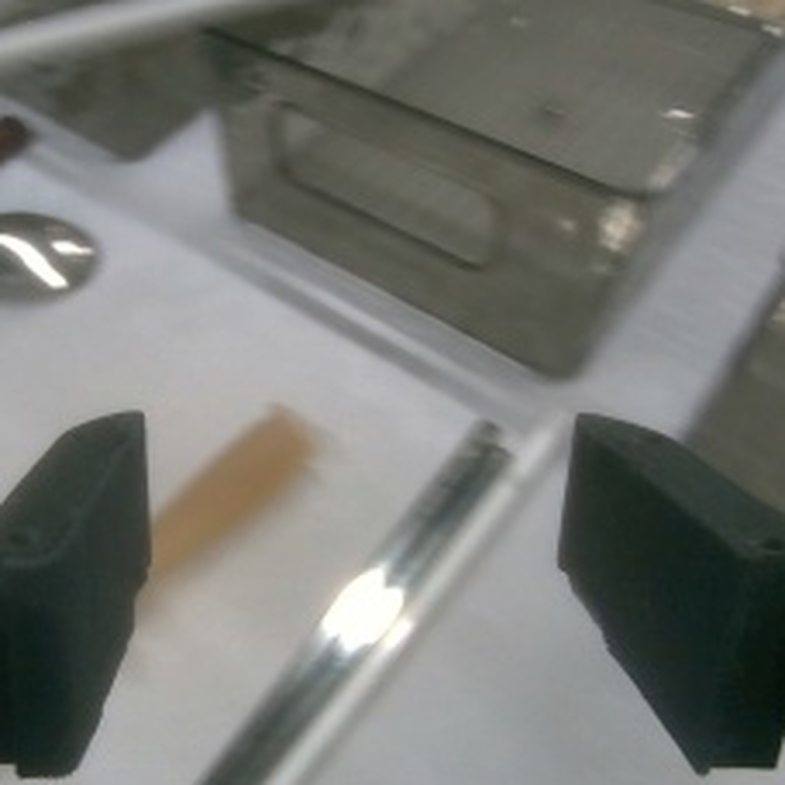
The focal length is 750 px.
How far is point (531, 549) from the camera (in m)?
0.21
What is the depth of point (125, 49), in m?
0.29
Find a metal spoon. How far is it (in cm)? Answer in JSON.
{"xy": [32, 249], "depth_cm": 28.4}
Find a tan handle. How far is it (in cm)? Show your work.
Position in the image: (259, 463)
Edge pixels: (204, 471), (247, 520)
Apparent span = sqrt((247 - 204)^2 + (520 - 471)^2) = 65 px
True span: about 1.9 cm
Depth = focal length * true span / apparent span = 750 * 1.9 / 65 = 21.9 cm
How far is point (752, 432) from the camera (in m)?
0.20
